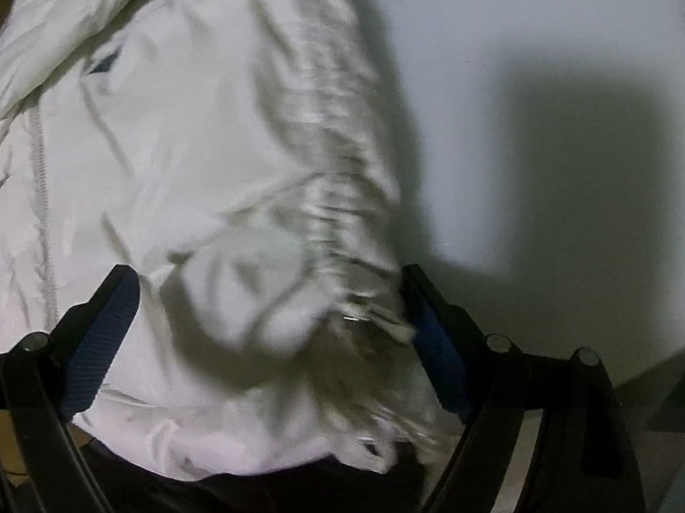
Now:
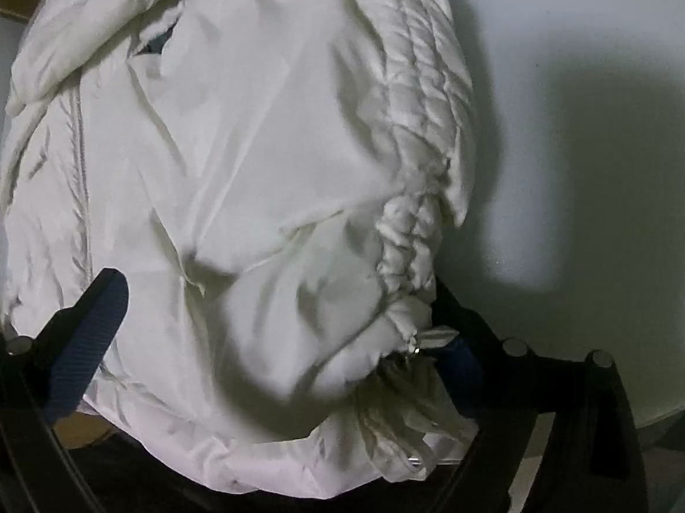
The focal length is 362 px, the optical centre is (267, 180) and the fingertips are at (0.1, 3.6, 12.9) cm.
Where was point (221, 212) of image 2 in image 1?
[163, 207]
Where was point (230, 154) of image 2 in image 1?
[167, 157]
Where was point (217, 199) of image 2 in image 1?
[159, 197]
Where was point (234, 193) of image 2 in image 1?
[174, 190]
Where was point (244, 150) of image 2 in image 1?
[180, 153]
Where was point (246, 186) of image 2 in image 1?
[184, 182]
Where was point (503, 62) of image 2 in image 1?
[415, 59]
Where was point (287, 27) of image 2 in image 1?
[213, 44]
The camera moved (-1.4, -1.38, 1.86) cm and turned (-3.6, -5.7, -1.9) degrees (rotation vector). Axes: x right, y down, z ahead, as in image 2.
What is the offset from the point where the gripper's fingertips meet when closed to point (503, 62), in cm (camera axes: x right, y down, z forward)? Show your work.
Match in image 1: (415, 59)
Lens distortion: too large to triangulate
Estimated depth: about 11.9 cm
Right of the camera: about 9.6 cm
Down from the camera: about -4.8 cm
From the fingertips = (right, down, depth) - fingertips = (9.6, -4.8, 11.9) - (0.1, 3.6, 12.9) = (9.5, -8.4, -1.0) cm
Would closing now pinch that exact spot? no
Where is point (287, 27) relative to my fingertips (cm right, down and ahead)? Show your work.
Match in image 1: (213, 44)
Lens distortion: too large to triangulate
Estimated depth: about 11.1 cm
Right of the camera: about 0.6 cm
Down from the camera: about -5.0 cm
From the fingertips = (right, down, depth) - fingertips = (0.6, -5.0, 11.1) - (0.1, 3.6, 12.9) = (0.5, -8.6, -1.8) cm
Would closing now pinch that exact spot? no
